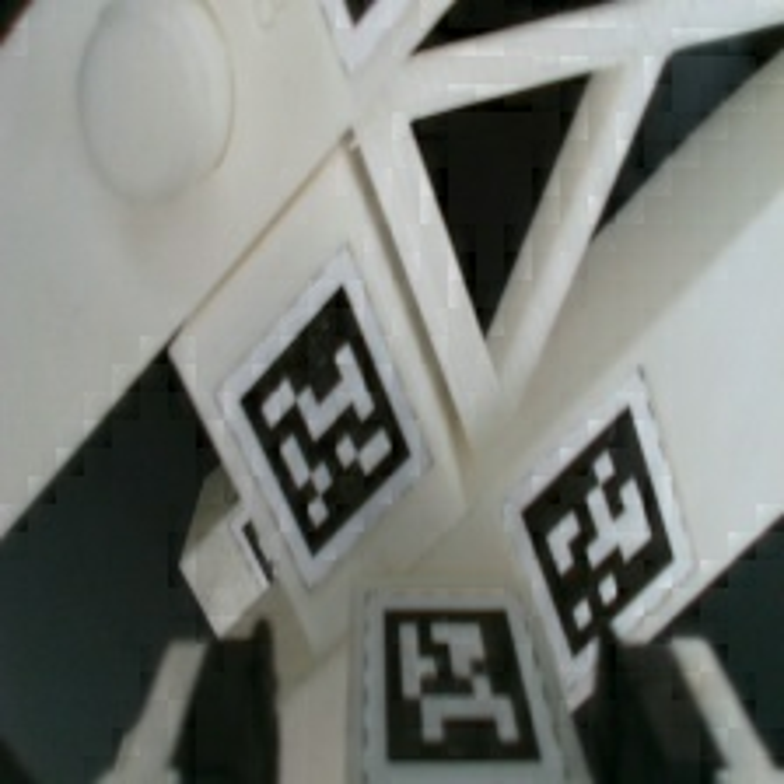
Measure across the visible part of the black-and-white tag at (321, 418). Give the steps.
Real size ≈ 2.6 cm
Edge pixels: (248, 455), (395, 383)
Apparent size = √((395 - 248)² + (455 - 383)²) = 164 px
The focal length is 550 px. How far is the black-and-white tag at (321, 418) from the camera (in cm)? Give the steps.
Distance from the camera = focal length · real size / apparent size = 550 · 2.6 / 164 = 8.7 cm
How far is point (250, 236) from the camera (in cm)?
8.4
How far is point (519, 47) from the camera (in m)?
0.084
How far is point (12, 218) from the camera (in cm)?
8.3
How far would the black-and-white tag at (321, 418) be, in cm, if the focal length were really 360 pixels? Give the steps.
Distance from the camera = focal length · real size / apparent size = 360 · 2.6 / 164 = 5.7 cm
